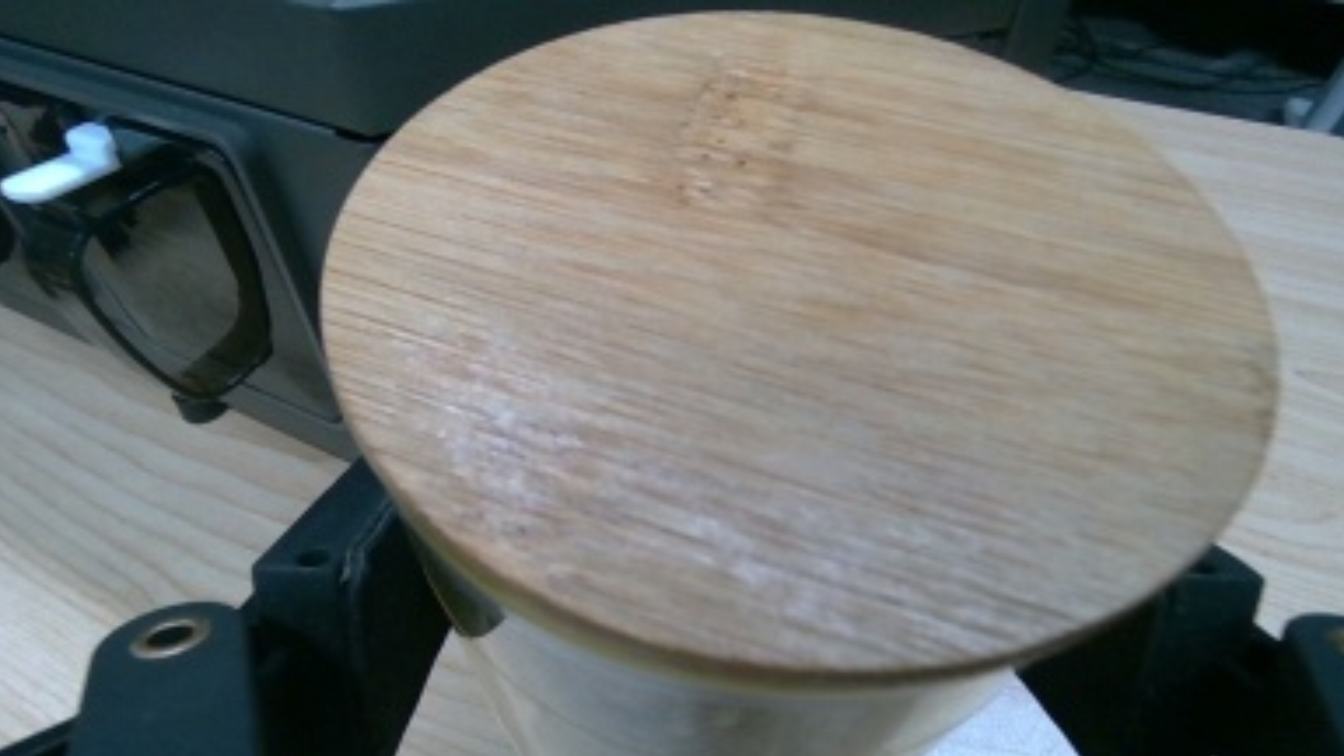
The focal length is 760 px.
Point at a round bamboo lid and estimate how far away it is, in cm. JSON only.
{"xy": [799, 323], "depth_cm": 6.0}
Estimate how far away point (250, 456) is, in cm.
25.0
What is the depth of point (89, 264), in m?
0.155
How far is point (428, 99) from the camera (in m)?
0.123
